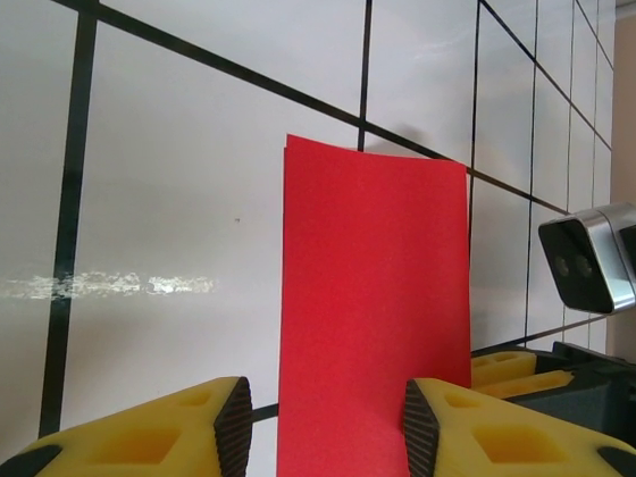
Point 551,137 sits 35 centimetres from the camera.
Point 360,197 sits 17 centimetres from the camera.
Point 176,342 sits 12 centimetres from the camera.
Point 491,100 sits 26 centimetres from the camera.
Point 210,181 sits 12 centimetres from the camera.
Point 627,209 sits 17 centimetres from the camera.
